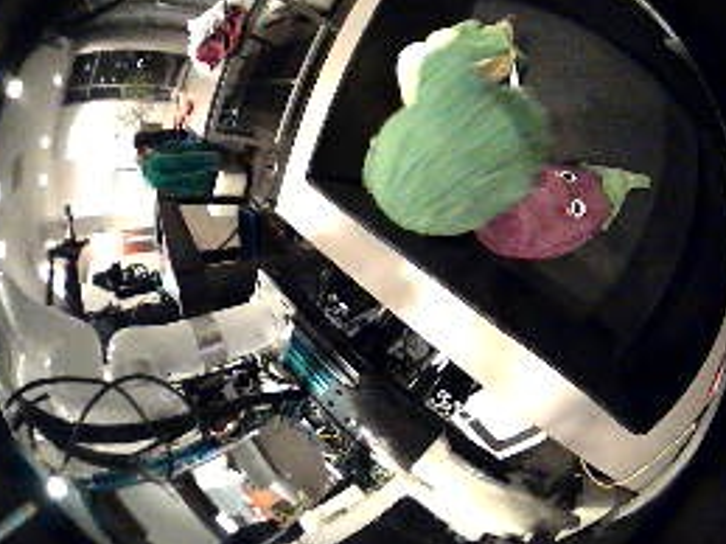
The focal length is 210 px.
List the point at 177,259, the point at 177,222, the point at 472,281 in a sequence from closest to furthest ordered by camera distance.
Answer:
the point at 472,281 < the point at 177,259 < the point at 177,222

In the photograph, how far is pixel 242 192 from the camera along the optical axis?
1.794m

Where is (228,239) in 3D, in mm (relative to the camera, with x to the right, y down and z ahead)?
(-954, -216, 1326)

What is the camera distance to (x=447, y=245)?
0.188 m

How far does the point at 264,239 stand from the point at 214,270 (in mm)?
763

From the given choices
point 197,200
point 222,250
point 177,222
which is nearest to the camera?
point 177,222

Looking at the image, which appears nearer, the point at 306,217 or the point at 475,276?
the point at 475,276

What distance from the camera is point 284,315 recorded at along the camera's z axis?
15.32 inches

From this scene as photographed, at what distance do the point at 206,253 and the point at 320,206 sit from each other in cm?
117.5

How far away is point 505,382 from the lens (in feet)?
0.795

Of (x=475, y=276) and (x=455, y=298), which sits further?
(x=455, y=298)

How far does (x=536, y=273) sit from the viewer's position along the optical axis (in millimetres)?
196

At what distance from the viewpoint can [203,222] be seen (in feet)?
7.237

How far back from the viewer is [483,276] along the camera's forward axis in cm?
16.0

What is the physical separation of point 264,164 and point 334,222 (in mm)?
1732

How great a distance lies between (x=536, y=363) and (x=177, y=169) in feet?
7.483

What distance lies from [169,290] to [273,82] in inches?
65.61

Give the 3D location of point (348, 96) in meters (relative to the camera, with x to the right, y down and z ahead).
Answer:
(-0.012, -0.160, 0.156)

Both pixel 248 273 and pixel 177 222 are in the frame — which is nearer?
pixel 248 273

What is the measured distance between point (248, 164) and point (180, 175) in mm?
688

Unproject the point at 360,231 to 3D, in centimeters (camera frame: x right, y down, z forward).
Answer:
(-0.4, -6.5, 33.6)

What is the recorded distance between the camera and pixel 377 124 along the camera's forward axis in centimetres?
19.9

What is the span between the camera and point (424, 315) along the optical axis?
301 mm
